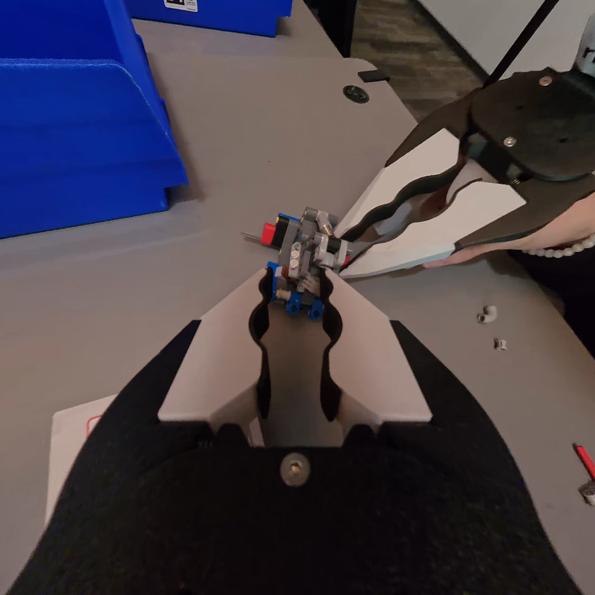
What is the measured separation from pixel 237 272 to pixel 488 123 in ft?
0.593

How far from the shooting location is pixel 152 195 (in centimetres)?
17.9

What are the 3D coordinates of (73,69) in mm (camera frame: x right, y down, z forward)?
(-90, -92, 101)

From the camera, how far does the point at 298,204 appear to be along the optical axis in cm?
22.9

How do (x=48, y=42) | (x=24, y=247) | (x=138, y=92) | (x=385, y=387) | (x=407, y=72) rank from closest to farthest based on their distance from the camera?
(x=385, y=387) < (x=138, y=92) < (x=24, y=247) < (x=48, y=42) < (x=407, y=72)

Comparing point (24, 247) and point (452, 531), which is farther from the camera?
point (24, 247)

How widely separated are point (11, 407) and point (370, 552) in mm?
190

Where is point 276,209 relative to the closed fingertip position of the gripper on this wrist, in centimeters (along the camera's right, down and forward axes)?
(-1.8, -6.4, 6.9)

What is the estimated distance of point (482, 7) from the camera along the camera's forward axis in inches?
77.95

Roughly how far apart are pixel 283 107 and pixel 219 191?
0.143m

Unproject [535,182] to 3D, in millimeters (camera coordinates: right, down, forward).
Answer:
(125, -61, 132)

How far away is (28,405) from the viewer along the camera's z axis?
13.6cm

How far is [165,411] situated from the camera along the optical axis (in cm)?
6.4

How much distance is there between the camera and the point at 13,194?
0.141 m

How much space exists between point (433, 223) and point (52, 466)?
0.238 m

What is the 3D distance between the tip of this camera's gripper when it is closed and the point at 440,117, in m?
0.131

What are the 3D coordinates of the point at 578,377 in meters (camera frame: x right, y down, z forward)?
(0.243, 0.070, 0.216)

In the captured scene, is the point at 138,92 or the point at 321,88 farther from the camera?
the point at 321,88

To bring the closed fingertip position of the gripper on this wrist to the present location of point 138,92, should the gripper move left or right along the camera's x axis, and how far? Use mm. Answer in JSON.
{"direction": "left", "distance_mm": 73}

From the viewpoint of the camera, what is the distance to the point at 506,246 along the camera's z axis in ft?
0.568

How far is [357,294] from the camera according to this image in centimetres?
11.2

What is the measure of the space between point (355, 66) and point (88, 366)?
1.493 ft

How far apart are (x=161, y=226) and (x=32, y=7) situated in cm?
20.7

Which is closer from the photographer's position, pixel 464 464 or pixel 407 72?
pixel 464 464

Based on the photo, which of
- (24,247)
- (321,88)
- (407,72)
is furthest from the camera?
(407,72)

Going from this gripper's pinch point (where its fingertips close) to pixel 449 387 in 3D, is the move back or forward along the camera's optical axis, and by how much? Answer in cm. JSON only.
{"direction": "back", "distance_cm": 8.2}

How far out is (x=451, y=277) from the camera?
231 mm
